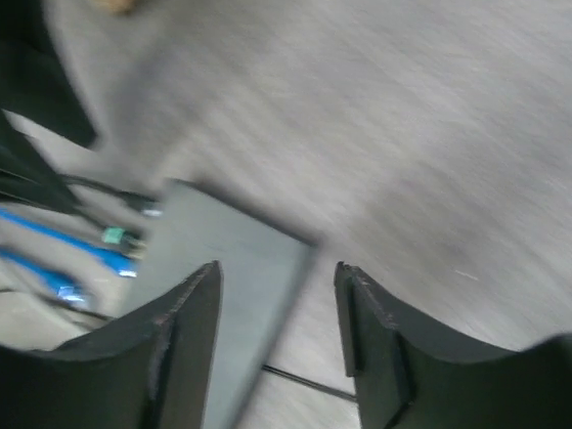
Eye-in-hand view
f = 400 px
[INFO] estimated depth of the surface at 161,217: 25.3 centimetres.
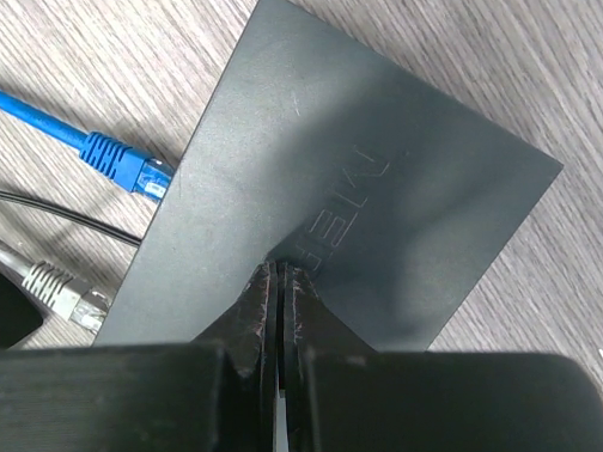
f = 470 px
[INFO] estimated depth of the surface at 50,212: 17.9 centimetres.
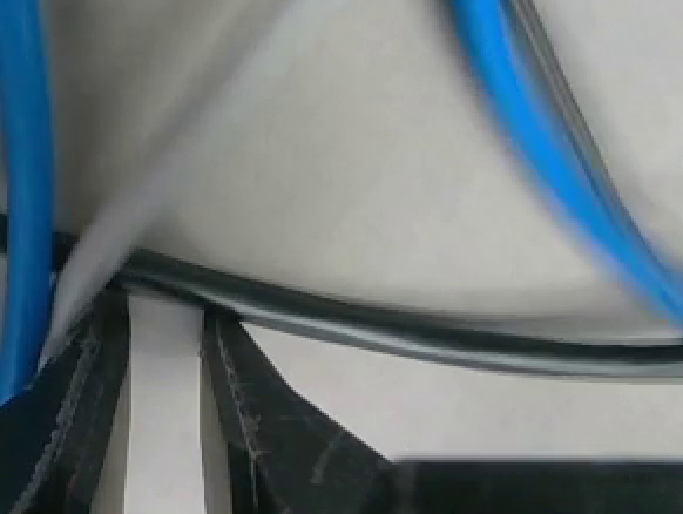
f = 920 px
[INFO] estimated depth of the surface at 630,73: 13.0 centimetres.
